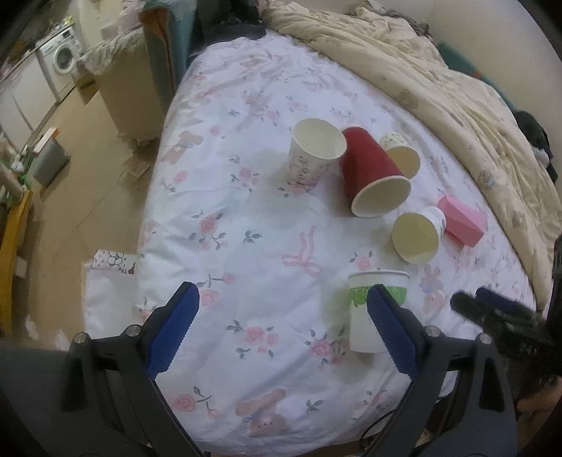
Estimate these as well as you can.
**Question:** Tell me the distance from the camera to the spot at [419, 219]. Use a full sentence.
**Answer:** The distance from the camera to the spot at [419, 219] comes out to 23.1 centimeters.

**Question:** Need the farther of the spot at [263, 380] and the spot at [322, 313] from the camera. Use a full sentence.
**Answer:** Seen from the camera, of the spot at [263, 380] and the spot at [322, 313] the further one is the spot at [322, 313].

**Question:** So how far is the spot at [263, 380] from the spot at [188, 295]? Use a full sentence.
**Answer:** In the real scene, the spot at [263, 380] and the spot at [188, 295] are separated by 13.9 centimeters, point to point.

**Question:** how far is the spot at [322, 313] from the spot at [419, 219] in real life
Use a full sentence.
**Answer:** The 3D distance between the spot at [419, 219] and the spot at [322, 313] comes to 16.4 centimeters.

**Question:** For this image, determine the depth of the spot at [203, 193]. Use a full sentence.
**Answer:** From where the picture was taken, the spot at [203, 193] is about 24.7 centimeters away.

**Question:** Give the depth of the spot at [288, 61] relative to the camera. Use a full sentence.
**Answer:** The depth of the spot at [288, 61] is 44.6 centimeters.

